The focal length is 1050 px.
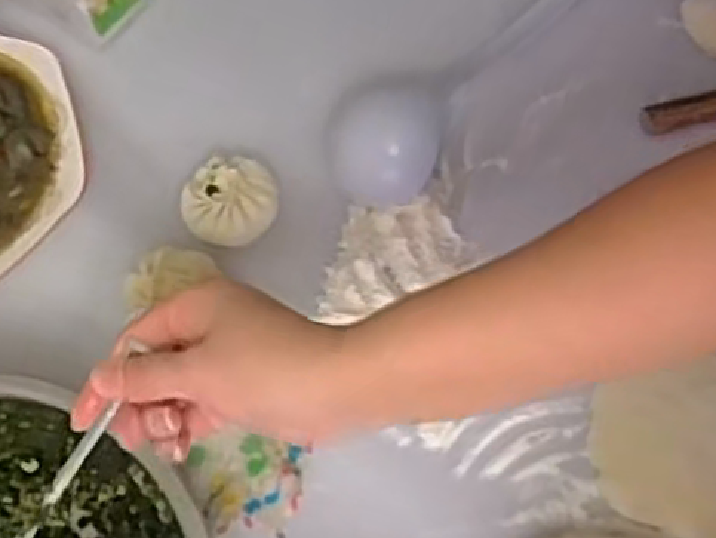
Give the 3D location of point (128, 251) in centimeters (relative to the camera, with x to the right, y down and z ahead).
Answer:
(-15.6, -1.2, 70.9)

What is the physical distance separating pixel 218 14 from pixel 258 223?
0.659 ft

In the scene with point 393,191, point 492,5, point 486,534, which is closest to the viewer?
point 486,534

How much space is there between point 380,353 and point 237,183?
28.5 cm

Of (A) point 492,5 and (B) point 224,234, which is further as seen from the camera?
(A) point 492,5

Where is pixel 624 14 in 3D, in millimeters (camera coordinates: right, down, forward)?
(196, -188, 774)

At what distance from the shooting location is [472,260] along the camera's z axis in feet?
2.33

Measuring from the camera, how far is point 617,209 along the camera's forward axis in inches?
17.07

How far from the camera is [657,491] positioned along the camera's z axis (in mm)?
647

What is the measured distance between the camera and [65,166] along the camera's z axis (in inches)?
27.90

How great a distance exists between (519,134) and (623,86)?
0.267 ft

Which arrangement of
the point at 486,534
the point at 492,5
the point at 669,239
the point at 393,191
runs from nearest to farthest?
the point at 669,239 < the point at 486,534 < the point at 393,191 < the point at 492,5

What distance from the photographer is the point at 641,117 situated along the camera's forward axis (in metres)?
0.73

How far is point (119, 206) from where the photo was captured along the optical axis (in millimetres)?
716

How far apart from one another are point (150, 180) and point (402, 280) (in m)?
0.19

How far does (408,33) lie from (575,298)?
421 millimetres

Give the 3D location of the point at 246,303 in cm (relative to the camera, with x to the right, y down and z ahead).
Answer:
(-4.8, 1.5, 45.6)

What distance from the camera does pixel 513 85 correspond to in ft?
2.45

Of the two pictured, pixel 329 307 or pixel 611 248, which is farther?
pixel 329 307

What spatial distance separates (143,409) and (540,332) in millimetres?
180

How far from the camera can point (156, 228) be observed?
2.361 ft

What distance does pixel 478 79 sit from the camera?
74.7 cm

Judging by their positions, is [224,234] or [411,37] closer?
[224,234]
